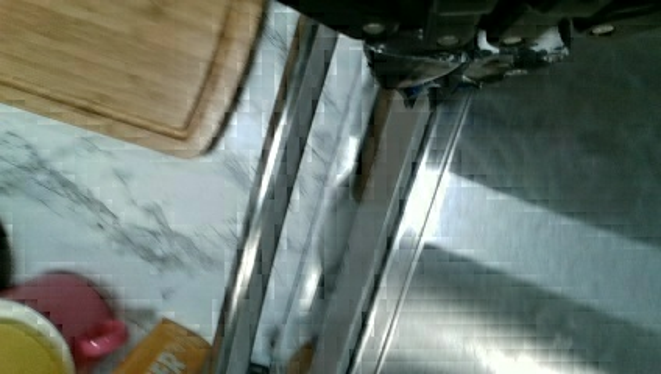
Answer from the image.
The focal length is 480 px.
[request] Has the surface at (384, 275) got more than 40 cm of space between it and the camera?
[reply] No
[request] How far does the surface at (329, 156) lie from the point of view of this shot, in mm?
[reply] Somewhere near 414 mm.
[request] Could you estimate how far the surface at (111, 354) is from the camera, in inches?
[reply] Its depth is about 17.1 in.
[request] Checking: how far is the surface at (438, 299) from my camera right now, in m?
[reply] Roughly 0.213 m from the viewpoint.
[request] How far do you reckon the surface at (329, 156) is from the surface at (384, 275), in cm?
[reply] About 21.3 cm.
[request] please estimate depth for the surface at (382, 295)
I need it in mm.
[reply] Close to 214 mm.
